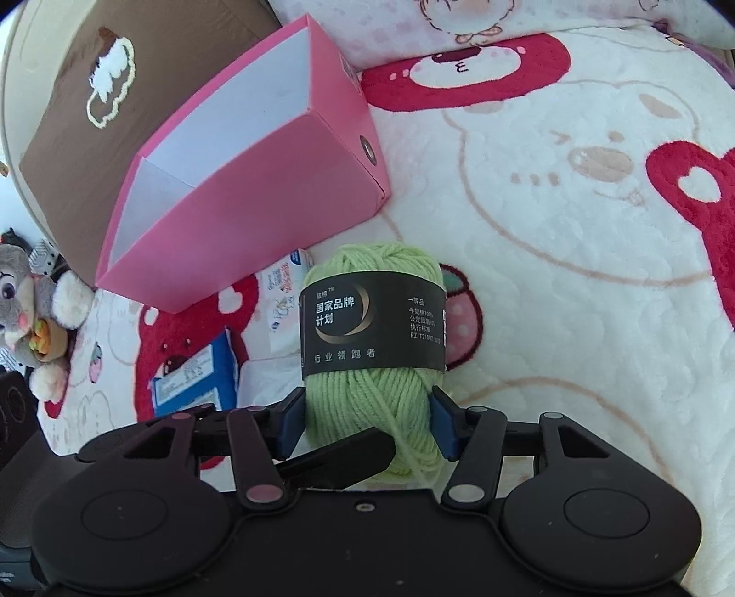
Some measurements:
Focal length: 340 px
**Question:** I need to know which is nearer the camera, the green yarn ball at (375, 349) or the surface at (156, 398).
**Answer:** Closer: the green yarn ball at (375, 349)

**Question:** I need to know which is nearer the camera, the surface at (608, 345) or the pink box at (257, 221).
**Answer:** Closer: the surface at (608, 345)

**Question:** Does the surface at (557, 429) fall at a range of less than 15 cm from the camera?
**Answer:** Yes

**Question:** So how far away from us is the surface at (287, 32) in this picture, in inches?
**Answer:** Depth: 9.7 in.

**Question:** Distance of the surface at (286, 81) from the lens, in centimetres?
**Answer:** 30.4 cm.

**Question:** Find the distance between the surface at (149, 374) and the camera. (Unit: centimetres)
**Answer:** 35.2 cm.

